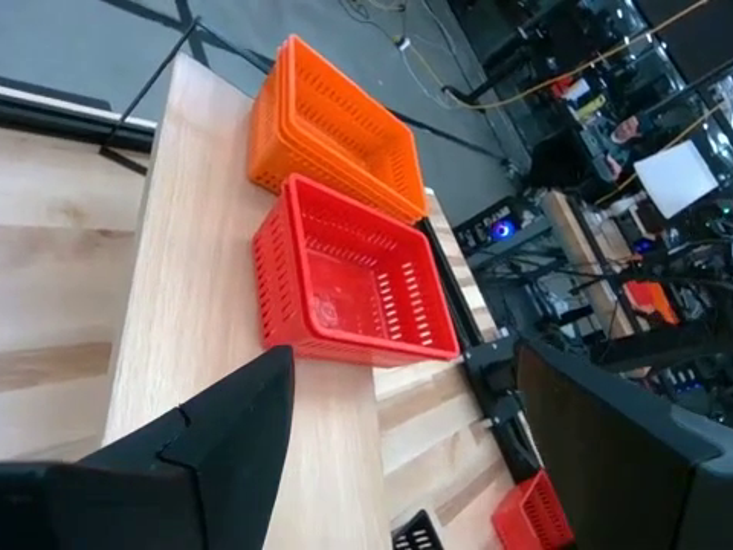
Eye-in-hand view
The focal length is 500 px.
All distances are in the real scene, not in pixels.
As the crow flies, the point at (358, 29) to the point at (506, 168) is 1.85m.
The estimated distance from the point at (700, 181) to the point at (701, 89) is 2.40m.
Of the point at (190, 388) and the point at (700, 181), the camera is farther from the point at (700, 181).
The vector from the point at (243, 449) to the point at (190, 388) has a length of 0.22m.
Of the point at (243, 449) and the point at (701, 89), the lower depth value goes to the point at (243, 449).
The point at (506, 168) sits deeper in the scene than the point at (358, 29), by 0.94m.
